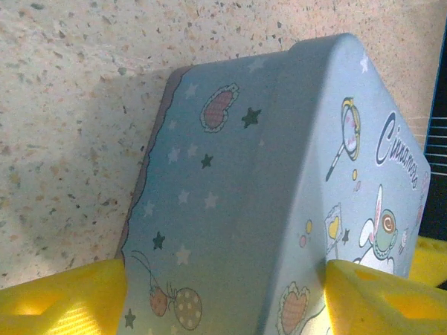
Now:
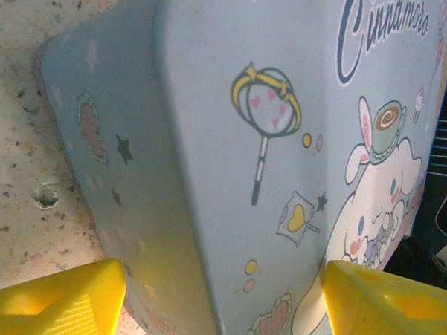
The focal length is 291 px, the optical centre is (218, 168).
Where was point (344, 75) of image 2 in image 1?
moved
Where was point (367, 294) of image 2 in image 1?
on the gripper
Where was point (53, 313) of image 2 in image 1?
on the gripper
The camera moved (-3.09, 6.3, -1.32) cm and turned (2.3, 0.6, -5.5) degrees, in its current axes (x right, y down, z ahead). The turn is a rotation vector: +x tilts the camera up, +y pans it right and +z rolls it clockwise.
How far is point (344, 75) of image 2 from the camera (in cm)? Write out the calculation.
Match in image 1: it moved, so can't triangulate
Depth ≈ 7.1 cm
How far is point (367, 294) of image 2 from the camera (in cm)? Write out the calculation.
Match in image 1: it moves with the camera, so can't triangulate
Depth ≈ 6.8 cm
